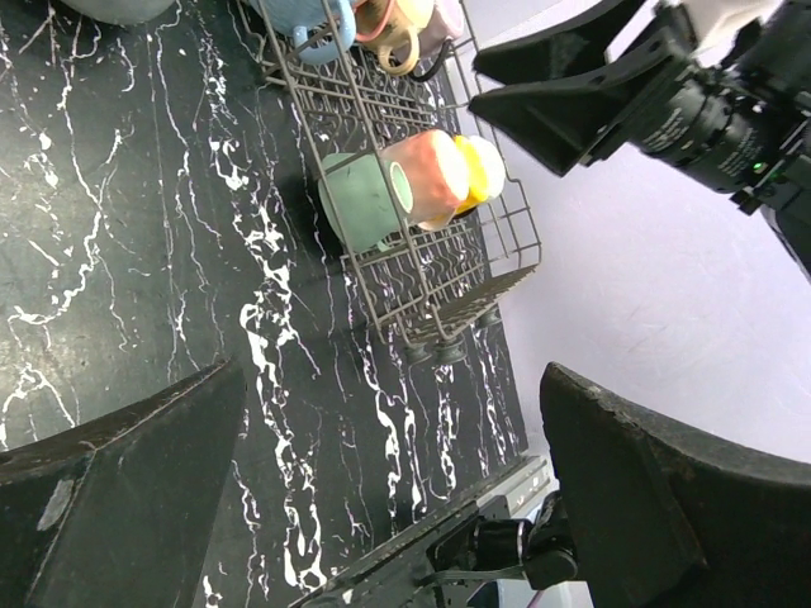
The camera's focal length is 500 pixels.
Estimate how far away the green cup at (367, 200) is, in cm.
43.9
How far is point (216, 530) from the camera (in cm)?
30.7
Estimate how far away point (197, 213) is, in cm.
35.1
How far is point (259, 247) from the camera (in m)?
0.40
